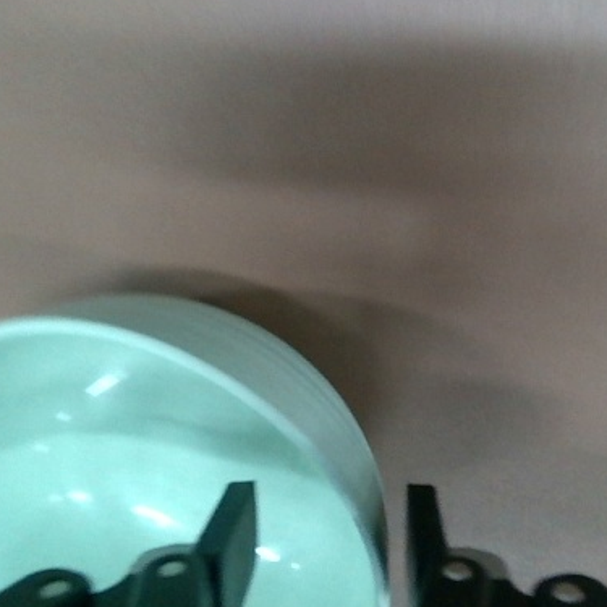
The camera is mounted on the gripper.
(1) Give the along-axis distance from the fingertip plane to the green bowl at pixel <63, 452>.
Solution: 3.6 cm.
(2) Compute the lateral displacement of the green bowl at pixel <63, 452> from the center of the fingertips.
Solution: Left 8.8 cm.
